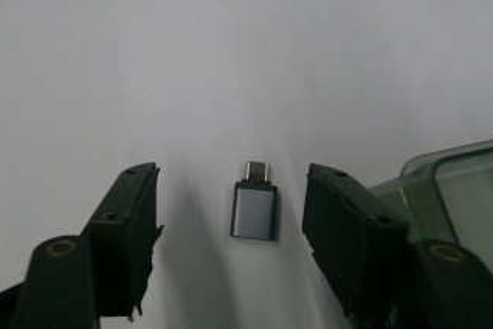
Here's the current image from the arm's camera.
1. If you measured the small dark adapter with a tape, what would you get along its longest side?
25 mm.
